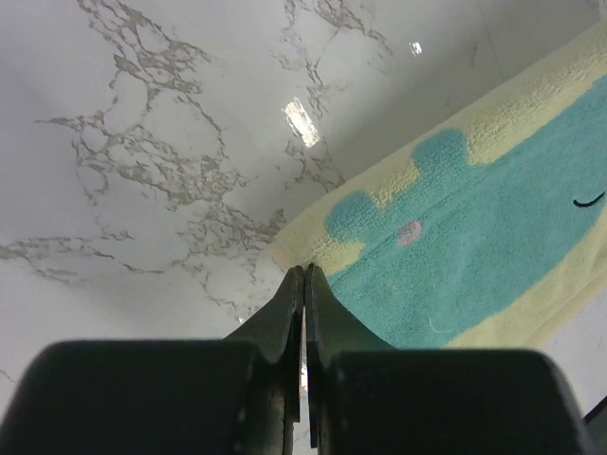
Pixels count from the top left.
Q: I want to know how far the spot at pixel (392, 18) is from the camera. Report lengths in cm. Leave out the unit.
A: 17.3
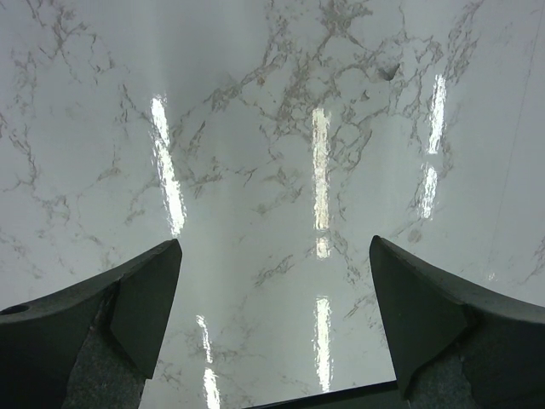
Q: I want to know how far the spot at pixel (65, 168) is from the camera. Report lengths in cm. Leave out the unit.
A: 21.7
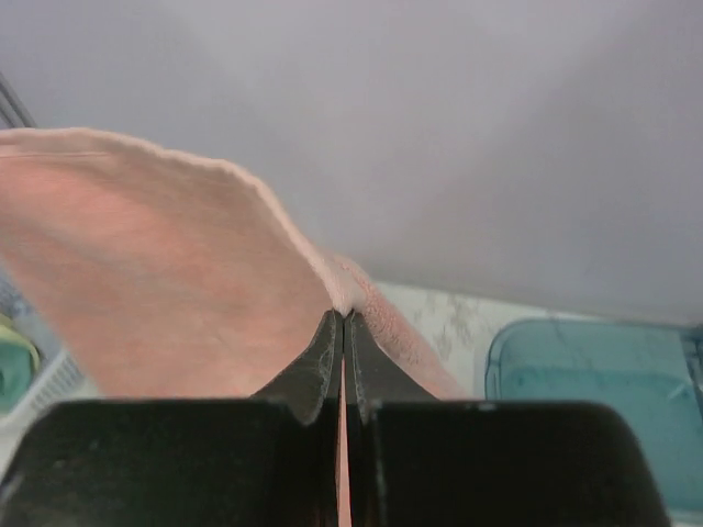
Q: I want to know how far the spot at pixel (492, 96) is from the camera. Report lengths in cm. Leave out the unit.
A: 51.4
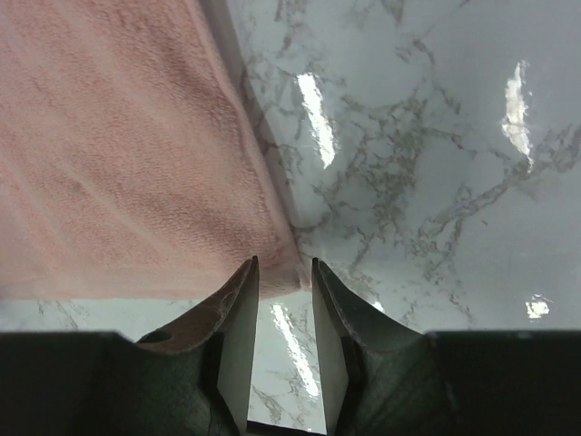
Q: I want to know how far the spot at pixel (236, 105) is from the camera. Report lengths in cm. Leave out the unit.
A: 13.8
